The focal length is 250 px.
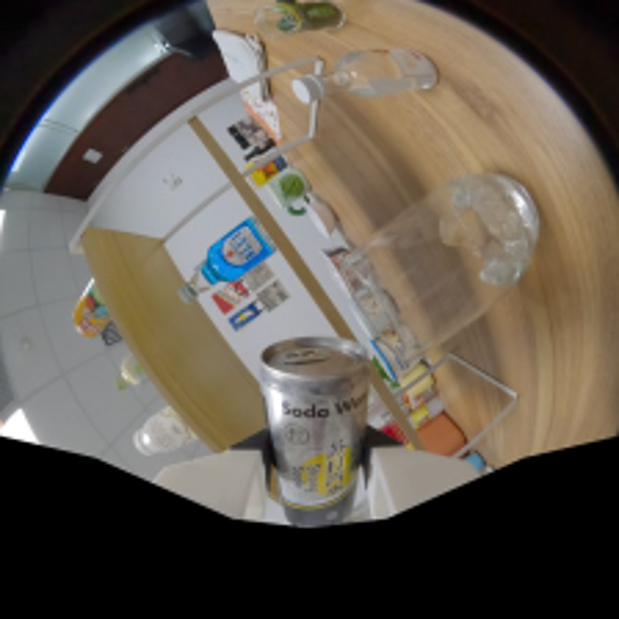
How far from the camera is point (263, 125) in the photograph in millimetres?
508

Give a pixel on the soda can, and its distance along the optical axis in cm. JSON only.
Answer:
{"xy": [316, 429], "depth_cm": 9.0}

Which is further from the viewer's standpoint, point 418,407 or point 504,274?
point 418,407

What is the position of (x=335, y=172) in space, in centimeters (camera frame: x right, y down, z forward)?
(4.7, -24.8, 38.0)

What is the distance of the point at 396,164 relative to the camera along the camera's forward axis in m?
0.215

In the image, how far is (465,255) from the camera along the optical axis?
0.084 meters

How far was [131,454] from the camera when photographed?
1081mm

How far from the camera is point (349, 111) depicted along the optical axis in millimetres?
202

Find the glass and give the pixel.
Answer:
(462,250)

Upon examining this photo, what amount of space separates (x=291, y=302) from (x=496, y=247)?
77.14 inches

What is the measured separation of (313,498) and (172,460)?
79.14 inches

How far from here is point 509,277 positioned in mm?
92

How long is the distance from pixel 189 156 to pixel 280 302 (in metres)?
1.735

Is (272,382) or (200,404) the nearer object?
(272,382)

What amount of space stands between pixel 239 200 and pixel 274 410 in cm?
212.0

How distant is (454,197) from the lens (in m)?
0.092

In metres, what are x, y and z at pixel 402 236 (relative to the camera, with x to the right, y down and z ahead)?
(0.040, -0.032, 0.096)

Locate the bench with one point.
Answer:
(554, 125)

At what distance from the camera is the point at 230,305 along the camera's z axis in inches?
79.27

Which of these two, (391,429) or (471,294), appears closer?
(471,294)
